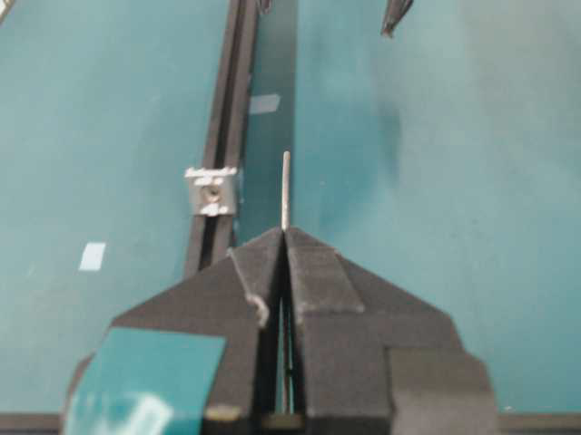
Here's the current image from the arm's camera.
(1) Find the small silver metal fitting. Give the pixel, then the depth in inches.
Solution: (213, 190), 10.6 inches
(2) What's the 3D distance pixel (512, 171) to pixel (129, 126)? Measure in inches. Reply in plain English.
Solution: approx 9.4 inches
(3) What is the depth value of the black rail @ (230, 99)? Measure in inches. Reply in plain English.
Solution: It's roughly 13.5 inches from the lens.
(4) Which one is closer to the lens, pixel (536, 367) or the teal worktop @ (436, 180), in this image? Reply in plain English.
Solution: pixel (536, 367)
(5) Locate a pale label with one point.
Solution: (92, 257)
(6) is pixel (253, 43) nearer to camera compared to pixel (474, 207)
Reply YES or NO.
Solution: NO.
